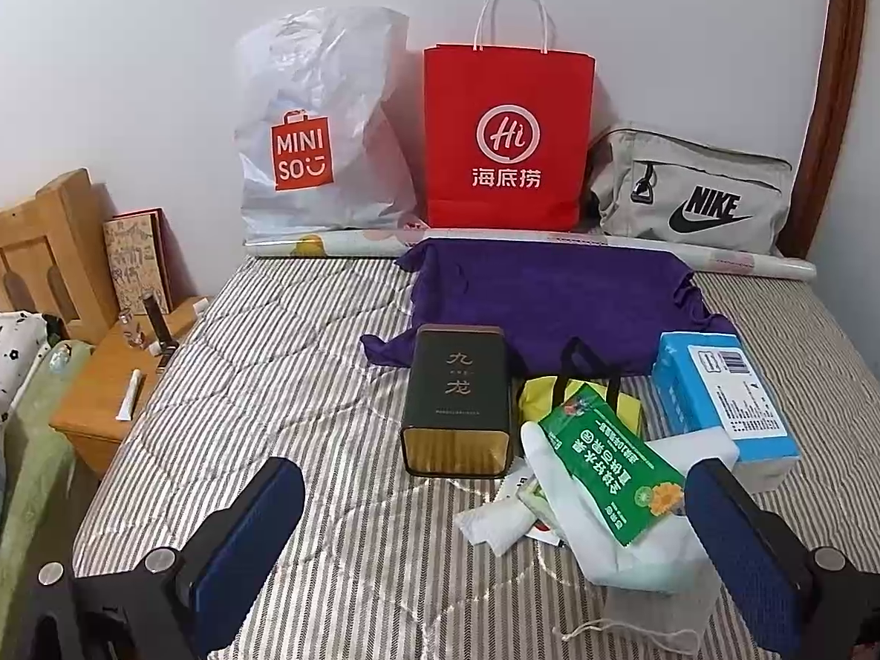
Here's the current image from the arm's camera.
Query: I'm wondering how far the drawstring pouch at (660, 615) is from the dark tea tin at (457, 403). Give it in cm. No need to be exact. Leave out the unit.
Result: 22
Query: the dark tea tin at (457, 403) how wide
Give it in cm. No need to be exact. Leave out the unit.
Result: 8
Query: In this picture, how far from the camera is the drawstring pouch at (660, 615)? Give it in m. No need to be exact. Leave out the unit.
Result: 0.26
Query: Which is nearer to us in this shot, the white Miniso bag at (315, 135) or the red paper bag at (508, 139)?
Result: white Miniso bag
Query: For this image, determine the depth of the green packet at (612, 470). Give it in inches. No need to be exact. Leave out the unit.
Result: 11
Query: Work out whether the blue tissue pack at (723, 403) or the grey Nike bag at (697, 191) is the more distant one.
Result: grey Nike bag
